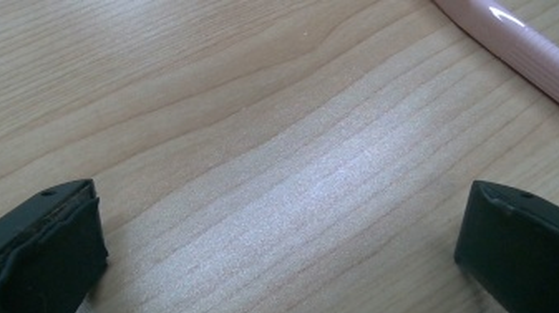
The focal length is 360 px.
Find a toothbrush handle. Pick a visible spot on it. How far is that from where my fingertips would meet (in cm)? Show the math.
Where the fingertips would meet: at (289, 205), depth ≈ 11.2 cm
Toothbrush handle: at (536, 63), depth ≈ 12.1 cm
Forward = object depth − fingertip depth = 12.1 − 11.2 = 0.9 cm
Right of the fingertips ≈ 8.5 cm
Down from the fingertips ≈ -4.8 cm
Distance = √(forward² + right² + down²) = √(0.9² + 8.5² + (-4.8)²) = 9.8 cm
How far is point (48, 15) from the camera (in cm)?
13.0
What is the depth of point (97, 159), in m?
0.11
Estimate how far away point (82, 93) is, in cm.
11.8
